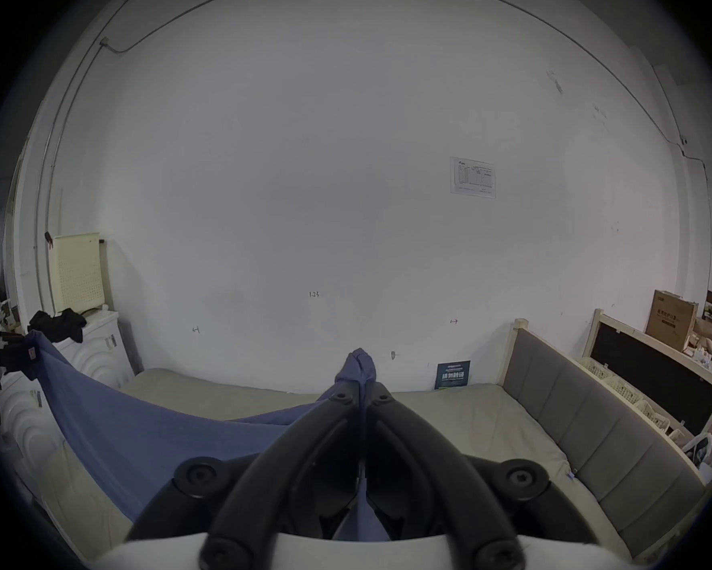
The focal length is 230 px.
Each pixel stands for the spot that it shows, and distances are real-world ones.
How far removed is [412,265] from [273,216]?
60.2cm

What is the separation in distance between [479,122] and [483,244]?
0.581 meters

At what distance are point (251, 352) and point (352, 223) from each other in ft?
2.428

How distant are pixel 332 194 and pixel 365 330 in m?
0.575

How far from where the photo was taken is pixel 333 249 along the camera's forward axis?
2.938 ft

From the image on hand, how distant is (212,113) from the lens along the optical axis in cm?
75.9

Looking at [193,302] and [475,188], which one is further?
[193,302]

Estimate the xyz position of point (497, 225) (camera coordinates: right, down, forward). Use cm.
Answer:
(62.6, -26.5, 86.8)

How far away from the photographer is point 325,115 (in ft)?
2.568

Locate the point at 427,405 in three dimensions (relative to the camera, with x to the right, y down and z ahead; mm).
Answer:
(305, 523, 868)

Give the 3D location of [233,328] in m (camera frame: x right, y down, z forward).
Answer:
(-0.569, 0.198, 0.957)

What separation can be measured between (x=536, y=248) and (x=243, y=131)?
1.482 metres

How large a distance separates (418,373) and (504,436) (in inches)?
19.49

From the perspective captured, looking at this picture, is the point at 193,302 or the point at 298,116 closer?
the point at 298,116

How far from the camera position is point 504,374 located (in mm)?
942

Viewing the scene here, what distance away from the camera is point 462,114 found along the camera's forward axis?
30.14 inches

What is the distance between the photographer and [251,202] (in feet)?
2.810

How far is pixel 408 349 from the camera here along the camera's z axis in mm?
979

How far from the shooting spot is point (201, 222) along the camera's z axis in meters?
0.868

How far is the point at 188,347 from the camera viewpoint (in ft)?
3.222
